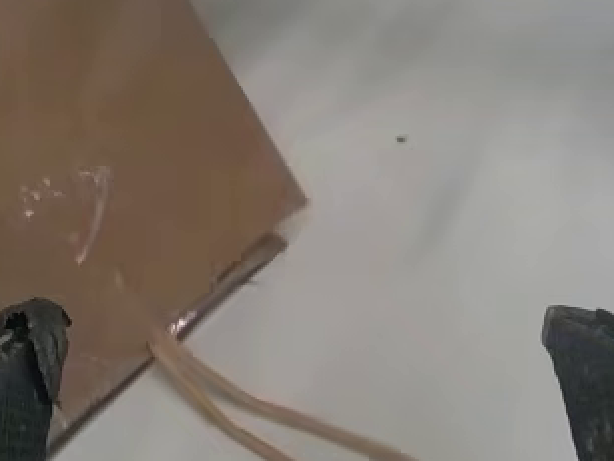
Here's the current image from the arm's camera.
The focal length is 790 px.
How far does pixel (112, 198) lie from the point of view of this shot? Answer: 22.2 centimetres
how far pixel (437, 310) from pixel (563, 100) Answer: 12.7 centimetres
Is the distance from the camera to pixel (270, 42) greater than the distance to pixel (355, 404)? Answer: Yes
Kindly provide the distance between pixel (355, 404) and pixel (270, 42). Answer: 17.9 centimetres
